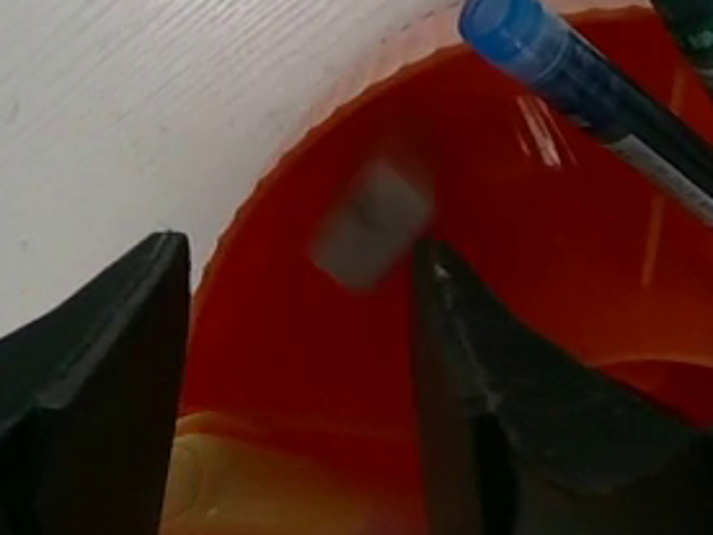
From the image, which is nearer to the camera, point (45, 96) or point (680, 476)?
point (680, 476)

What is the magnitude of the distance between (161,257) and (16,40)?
13.9 centimetres

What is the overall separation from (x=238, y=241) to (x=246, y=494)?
1.54 inches

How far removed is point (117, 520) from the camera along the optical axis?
0.109m

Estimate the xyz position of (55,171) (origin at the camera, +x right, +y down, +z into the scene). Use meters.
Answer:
(-0.077, -0.025, 0.257)

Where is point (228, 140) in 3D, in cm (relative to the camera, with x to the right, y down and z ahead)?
(-3.2, -3.2, 25.1)

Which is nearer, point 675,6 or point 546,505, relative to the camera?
point 546,505

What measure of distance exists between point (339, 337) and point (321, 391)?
11 mm

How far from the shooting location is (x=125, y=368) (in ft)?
0.361

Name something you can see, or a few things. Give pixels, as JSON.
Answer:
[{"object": "blurred whitish eraser block", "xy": [370, 220]}]

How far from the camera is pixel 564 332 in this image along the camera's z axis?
0.480ft

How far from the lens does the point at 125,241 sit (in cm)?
26.3

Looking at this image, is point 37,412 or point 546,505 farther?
point 37,412

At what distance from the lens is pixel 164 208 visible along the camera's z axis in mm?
258

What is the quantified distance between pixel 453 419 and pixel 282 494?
7.3 centimetres

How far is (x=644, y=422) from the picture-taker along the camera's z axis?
0.083 metres

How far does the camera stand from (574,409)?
0.086 metres

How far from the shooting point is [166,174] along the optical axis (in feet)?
0.837
